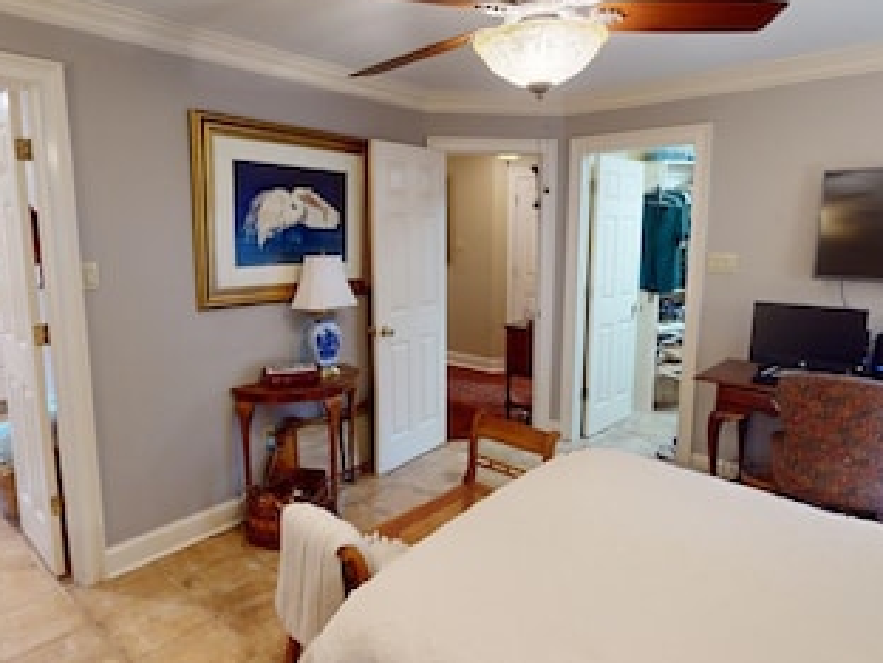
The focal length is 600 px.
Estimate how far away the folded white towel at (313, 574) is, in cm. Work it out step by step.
Edges: (328, 509), (287, 637)
Real size ~ 35.1 cm
Size in the image = sqrt((328 - 287)**2 + (637 - 509)**2) = 134 px
Depth = focal length * real size / size in the image = 600 * 35.1 / 134 = 157.2 cm
